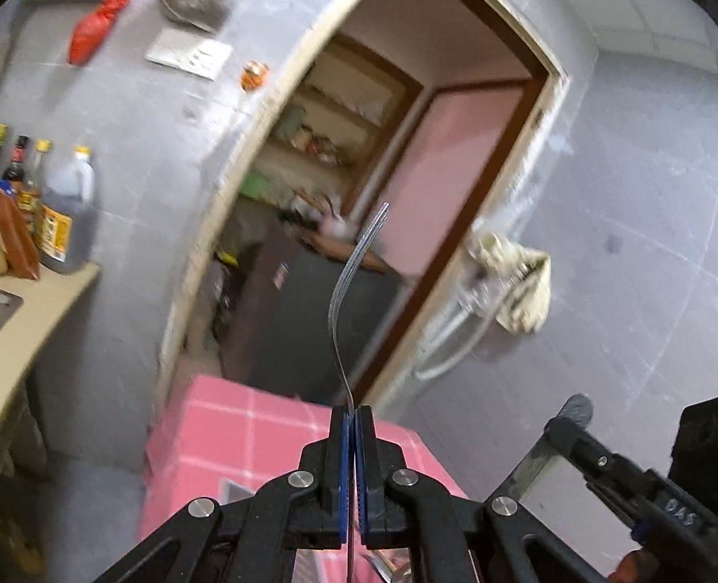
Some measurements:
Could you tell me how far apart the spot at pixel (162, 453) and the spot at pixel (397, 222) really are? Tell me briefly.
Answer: distance from the spot at pixel (162, 453) to the spot at pixel (397, 222) is roughly 60.0 inches
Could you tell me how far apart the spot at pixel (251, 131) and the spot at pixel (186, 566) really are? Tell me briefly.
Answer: distance from the spot at pixel (251, 131) to the spot at pixel (186, 566) is roughly 28.0 inches
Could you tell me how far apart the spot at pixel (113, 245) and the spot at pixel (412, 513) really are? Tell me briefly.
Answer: distance from the spot at pixel (113, 245) to the spot at pixel (412, 513) is roughly 29.9 inches
